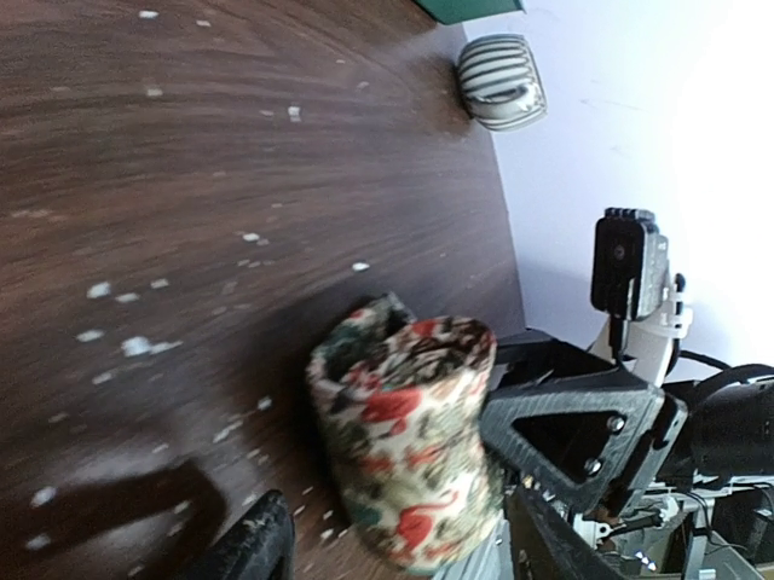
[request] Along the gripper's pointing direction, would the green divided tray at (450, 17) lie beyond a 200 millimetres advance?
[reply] Yep.
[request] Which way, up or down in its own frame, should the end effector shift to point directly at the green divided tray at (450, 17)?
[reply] Up.
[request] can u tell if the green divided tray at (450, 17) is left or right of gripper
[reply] right
